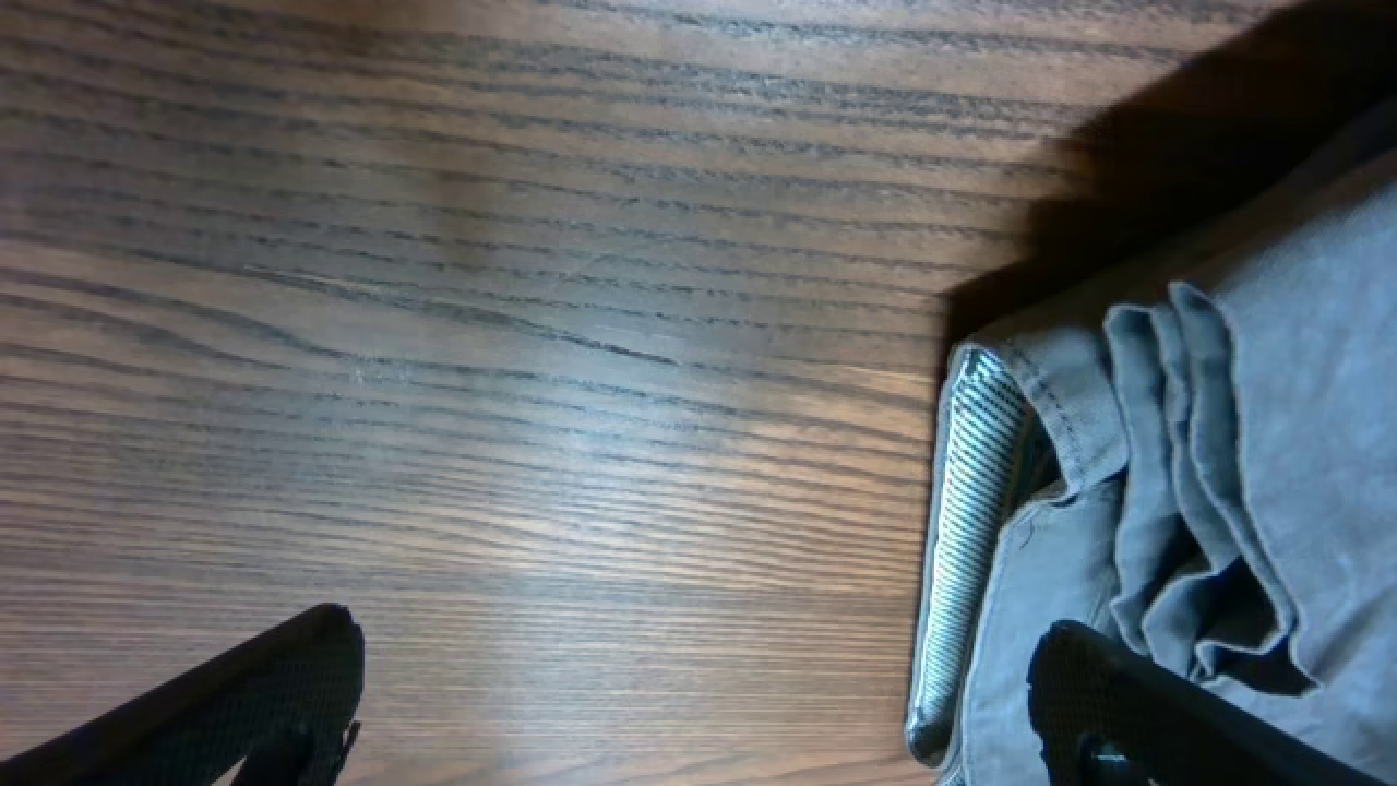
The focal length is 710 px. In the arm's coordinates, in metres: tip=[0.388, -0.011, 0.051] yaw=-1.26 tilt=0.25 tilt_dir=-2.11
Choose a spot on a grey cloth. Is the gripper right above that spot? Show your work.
Grey cloth: pixel (1201, 372)
Going straight down, the gripper lands at: (648, 390)
Error right in the picture ≈ 0.090 m
Error up in the picture ≈ 0.017 m
Picture right, in the arm's axes = (cos(yaw), sin(yaw)) = (cos(-1.26), sin(-1.26)) = (0.306, -0.952)
Picture up, in the arm's axes = (-sin(yaw), cos(yaw)) = (0.952, 0.306)
Move = error right × picture right + error up × picture up = 0.090 × (0.306, -0.952) + 0.017 × (0.952, 0.306) = (0.044, -0.080) m
Goal = tip + move = (0.388, -0.011) + (0.044, -0.080) = (0.432, -0.091) m
Distance to move = √(0.044² + (-0.080)²) = 0.091 m
Lined up (within 0.02 m)? 0.091 ≥ 0.02, so no
